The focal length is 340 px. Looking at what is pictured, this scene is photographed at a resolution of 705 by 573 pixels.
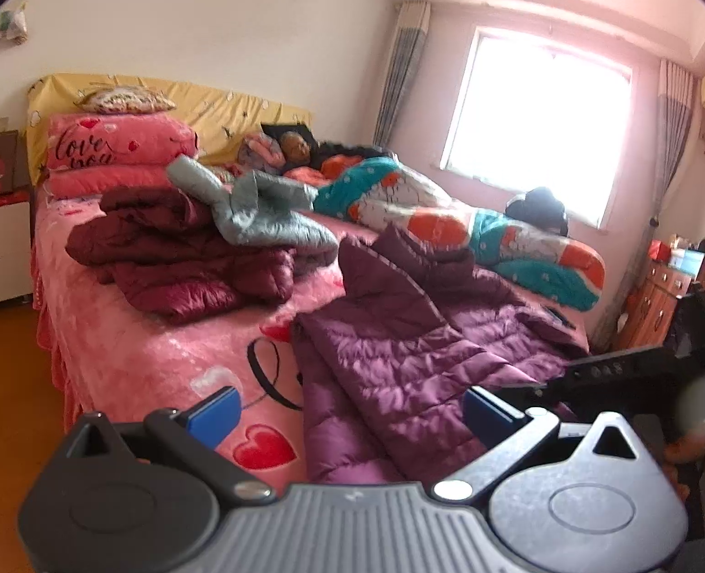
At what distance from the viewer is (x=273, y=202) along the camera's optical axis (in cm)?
55.9

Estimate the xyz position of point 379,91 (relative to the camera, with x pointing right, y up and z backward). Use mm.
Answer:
(218, 1634, -2538)

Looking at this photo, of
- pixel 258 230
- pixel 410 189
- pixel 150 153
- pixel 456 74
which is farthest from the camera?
pixel 456 74

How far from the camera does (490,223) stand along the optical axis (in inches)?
47.68

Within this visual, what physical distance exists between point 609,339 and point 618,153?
1.32m

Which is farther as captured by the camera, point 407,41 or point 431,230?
point 407,41

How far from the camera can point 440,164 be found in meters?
2.47

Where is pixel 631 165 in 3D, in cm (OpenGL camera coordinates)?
(192.4, 88.4, -168.0)

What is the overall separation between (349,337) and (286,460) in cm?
17.1

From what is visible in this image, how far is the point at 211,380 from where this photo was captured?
0.32 metres

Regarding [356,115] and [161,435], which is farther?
[356,115]

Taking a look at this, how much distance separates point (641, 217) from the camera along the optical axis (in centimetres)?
169.3

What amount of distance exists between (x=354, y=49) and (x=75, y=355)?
8.931 feet

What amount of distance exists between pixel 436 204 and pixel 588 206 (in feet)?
4.75

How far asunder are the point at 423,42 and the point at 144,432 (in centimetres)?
310.0

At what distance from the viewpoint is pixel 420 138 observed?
8.281 feet

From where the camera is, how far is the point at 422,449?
24.6 centimetres

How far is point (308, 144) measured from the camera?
1746 millimetres

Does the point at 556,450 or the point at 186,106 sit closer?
the point at 556,450

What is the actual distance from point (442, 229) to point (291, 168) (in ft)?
3.03

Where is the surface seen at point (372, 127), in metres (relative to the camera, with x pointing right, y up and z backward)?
(0.161, 1.327, -2.643)

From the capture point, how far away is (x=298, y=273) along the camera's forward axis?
2.125 feet

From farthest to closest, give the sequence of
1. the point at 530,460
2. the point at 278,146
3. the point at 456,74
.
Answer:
the point at 456,74 > the point at 278,146 > the point at 530,460
